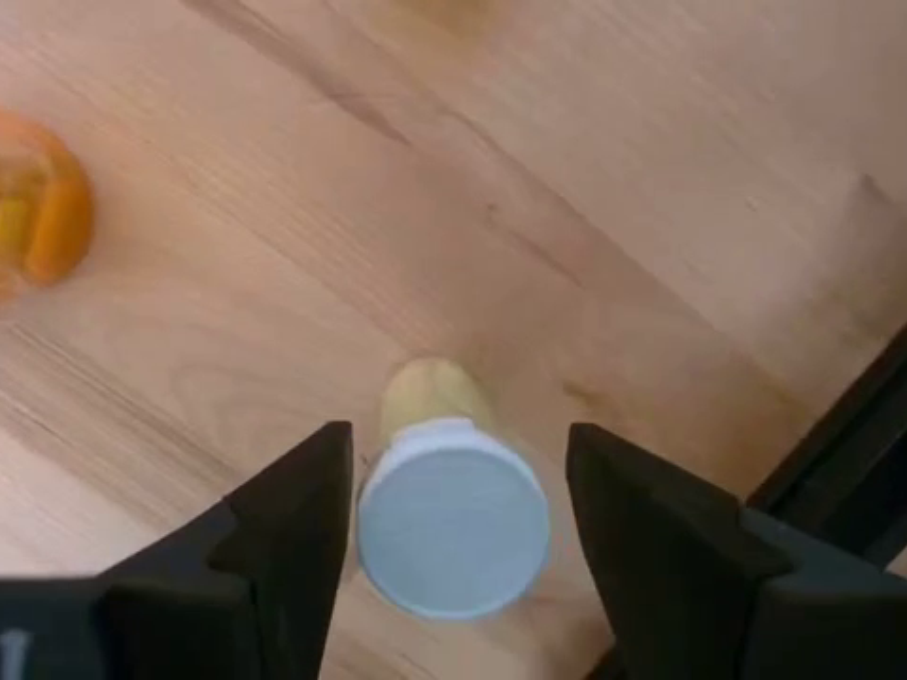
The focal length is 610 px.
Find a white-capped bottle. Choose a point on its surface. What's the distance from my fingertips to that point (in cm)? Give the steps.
Where the fingertips would meet: at (469, 446), depth ≈ 10.9 cm
White-capped bottle: at (450, 520), depth ≈ 8.1 cm
Forward = object depth − fingertip depth = 8.1 − 10.9 = -2.8 cm
Right of the fingertips ≈ -0.5 cm
Down from the fingertips ≈ 0.5 cm
Distance = √(forward² + right² + down²) = √((-2.8)² + (-0.5)² + 0.5²) = 2.9 cm
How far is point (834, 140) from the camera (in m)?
0.132
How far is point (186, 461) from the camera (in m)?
0.141
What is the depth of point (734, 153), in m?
0.132
